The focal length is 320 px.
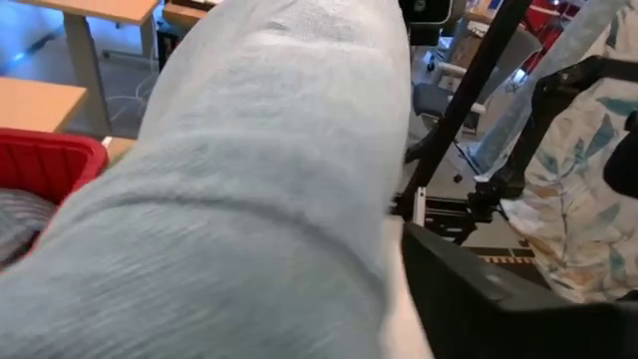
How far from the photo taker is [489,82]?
2251mm

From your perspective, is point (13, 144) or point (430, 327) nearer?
point (430, 327)

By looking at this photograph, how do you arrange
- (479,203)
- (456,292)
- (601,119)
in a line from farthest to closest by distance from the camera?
1. (601,119)
2. (479,203)
3. (456,292)

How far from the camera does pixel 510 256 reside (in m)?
2.227

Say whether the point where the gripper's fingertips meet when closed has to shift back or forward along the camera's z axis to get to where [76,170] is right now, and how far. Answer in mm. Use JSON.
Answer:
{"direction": "forward", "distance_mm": 354}

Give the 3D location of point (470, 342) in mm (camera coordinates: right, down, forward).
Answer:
(29, 31, 63)

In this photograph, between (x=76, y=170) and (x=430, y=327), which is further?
(x=76, y=170)

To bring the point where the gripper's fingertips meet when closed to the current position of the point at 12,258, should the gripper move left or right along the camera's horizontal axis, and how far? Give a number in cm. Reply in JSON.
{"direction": "left", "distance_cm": 39.3}

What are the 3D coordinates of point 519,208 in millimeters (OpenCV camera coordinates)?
(1561, 203, 2527)

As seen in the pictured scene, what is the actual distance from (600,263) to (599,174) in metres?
0.560

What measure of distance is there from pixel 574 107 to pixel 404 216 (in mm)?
2053

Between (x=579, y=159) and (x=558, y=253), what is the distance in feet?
2.173

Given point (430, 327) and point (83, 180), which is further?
point (83, 180)

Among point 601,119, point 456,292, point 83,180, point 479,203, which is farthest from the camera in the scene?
point 601,119

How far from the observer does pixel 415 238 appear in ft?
0.296

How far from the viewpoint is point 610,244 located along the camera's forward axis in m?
1.942

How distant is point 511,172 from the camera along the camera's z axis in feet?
2.787

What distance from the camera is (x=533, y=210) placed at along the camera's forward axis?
7.919 feet

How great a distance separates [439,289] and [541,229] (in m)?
2.782

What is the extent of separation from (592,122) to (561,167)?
0.338 meters

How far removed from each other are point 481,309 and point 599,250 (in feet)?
8.586

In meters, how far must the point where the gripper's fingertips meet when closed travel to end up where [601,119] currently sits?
2.600

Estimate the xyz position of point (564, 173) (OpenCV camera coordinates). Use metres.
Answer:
(1.679, -0.071, 2.209)

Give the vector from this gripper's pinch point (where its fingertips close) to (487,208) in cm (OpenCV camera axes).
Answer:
(46.4, 5.4, 80.9)

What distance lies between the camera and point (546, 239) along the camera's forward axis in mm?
2297

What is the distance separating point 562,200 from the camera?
2210 millimetres

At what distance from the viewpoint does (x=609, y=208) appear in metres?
1.948
